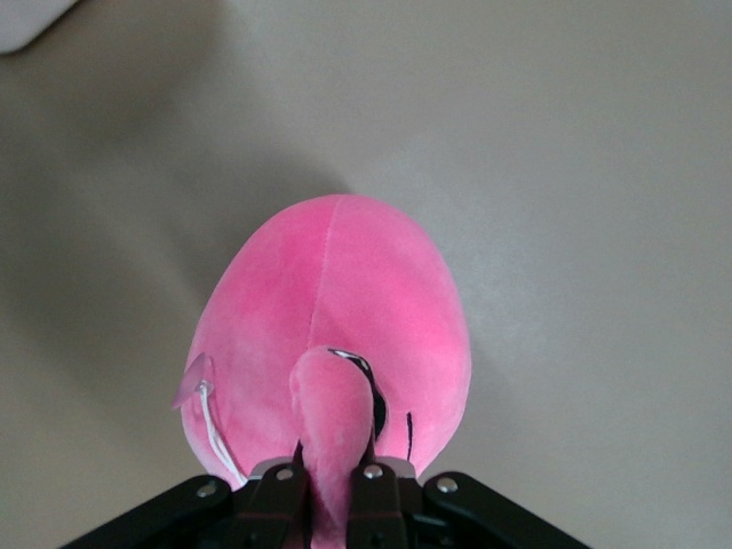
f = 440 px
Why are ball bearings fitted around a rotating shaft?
They reduce friction so the shaft can turn smoothly.
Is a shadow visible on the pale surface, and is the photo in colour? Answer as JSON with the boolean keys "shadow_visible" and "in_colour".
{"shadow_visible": true, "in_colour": true}
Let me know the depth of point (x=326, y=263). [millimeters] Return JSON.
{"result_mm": 183}
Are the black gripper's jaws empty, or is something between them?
Something is between them
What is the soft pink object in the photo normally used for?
Playing with or cuddling
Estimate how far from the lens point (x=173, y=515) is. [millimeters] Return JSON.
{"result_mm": 100}
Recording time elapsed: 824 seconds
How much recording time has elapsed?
824 seconds
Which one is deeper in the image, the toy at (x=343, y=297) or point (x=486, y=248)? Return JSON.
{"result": "point (x=486, y=248)"}
